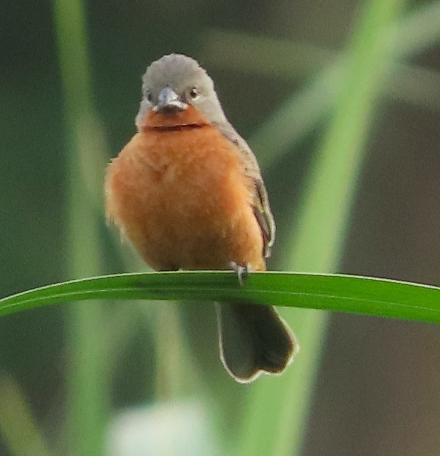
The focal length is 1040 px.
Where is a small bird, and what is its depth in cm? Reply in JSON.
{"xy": [198, 204], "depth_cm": 27.7}
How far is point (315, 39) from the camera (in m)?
0.362
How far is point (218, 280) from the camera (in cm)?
22.9
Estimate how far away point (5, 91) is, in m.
0.366
